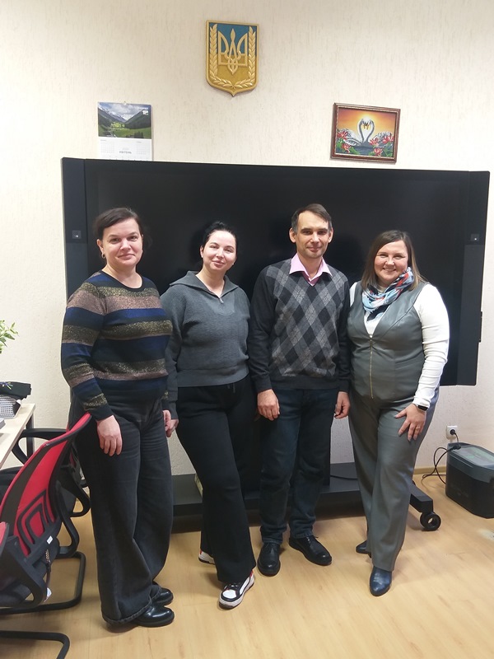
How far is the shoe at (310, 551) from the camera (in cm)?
255.0
